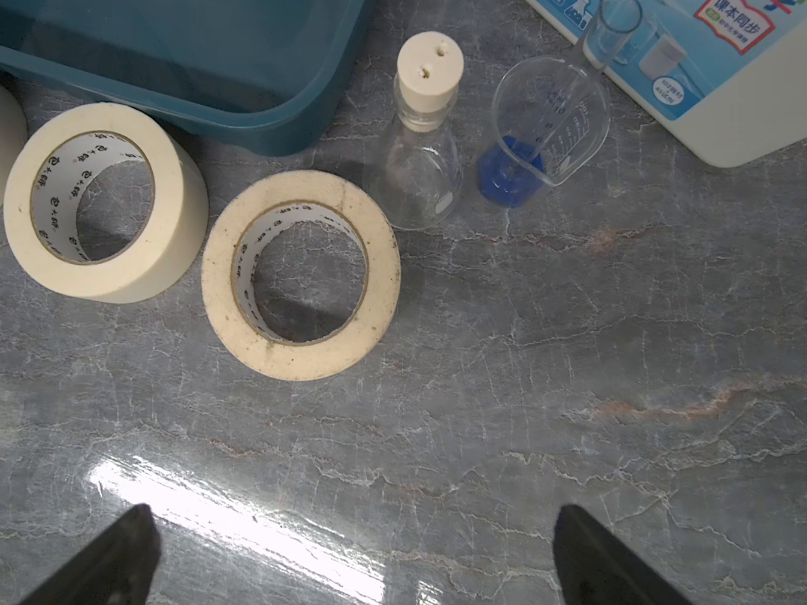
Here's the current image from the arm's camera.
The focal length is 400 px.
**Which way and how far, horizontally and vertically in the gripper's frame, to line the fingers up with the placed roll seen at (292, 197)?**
Left: 38 millimeters, then up: 30 millimeters

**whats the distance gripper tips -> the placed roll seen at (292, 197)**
Around 186 millimeters

